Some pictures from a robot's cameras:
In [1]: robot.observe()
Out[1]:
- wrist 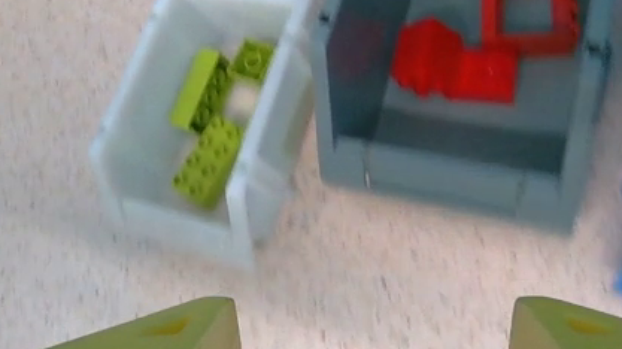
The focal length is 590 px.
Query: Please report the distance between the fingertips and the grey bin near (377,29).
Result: The gap from the gripper tips to the grey bin near (377,29) is around 309 mm.
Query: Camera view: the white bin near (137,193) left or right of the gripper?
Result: The white bin near (137,193) is positioned to the gripper's left.
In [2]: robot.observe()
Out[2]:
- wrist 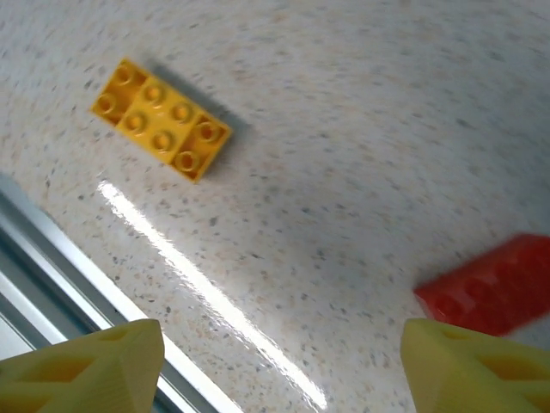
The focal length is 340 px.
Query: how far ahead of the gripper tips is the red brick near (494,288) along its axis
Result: The gripper's remaining advance to be level with the red brick near (494,288) is 54 mm.
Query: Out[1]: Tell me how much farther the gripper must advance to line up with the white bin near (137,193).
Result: The gripper's remaining advance to be level with the white bin near (137,193) is 283 mm.
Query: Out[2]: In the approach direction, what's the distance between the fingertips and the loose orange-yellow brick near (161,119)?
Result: Ignoring sideways offset, the loose orange-yellow brick near (161,119) is ahead of the fingertips along the gripper's axis by 92 mm.
